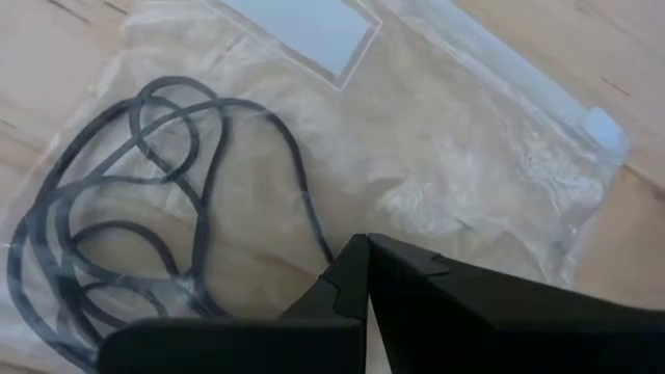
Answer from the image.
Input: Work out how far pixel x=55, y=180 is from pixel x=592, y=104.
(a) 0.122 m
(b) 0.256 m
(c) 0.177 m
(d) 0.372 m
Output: c
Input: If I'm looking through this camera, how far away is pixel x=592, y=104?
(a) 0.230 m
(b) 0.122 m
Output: b
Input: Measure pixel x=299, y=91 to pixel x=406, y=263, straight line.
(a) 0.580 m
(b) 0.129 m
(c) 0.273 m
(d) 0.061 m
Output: d
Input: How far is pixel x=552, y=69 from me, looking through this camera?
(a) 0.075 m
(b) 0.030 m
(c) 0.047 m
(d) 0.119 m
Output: d
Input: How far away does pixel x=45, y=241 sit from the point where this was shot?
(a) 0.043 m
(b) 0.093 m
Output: b
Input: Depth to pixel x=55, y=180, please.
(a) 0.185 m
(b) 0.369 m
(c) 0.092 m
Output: c
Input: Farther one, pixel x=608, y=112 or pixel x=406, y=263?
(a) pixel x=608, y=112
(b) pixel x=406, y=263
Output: a
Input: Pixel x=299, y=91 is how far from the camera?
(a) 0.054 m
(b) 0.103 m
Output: b
